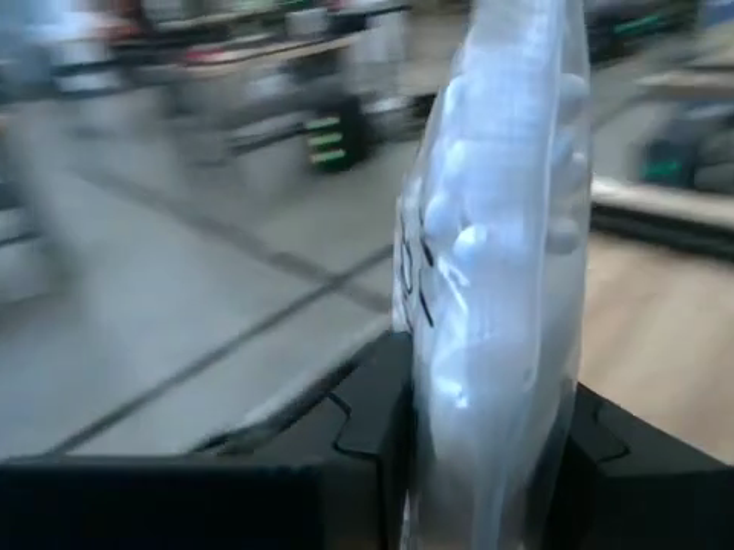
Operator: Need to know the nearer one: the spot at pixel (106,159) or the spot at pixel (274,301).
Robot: The spot at pixel (274,301)
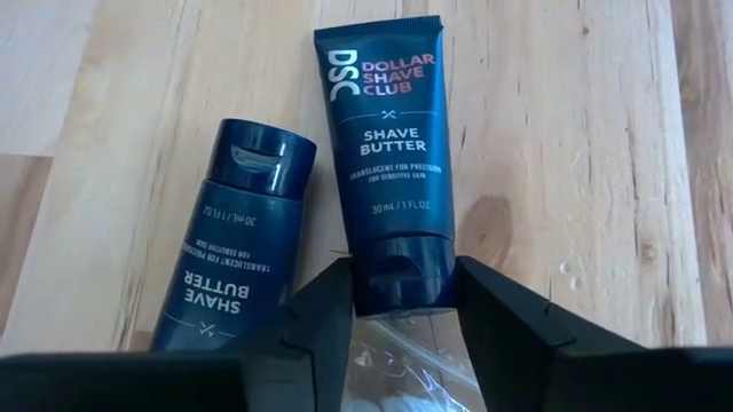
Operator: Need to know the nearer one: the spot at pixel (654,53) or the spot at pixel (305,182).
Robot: The spot at pixel (305,182)
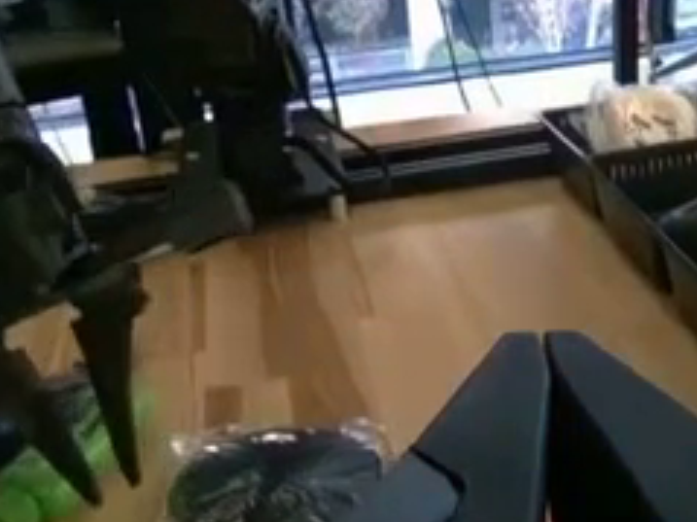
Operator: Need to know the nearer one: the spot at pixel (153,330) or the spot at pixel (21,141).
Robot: The spot at pixel (21,141)
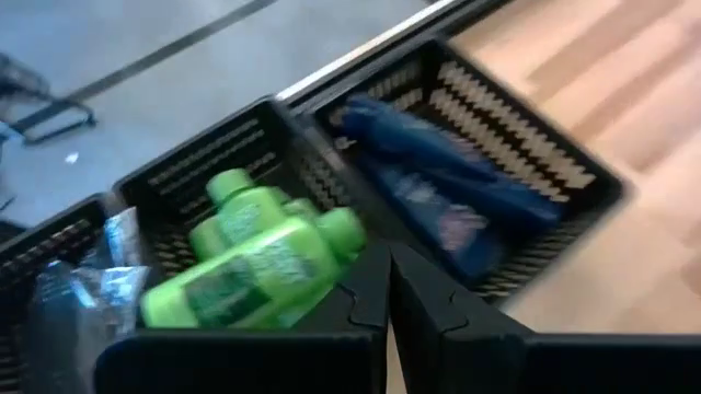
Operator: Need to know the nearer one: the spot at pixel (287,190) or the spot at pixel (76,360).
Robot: The spot at pixel (76,360)
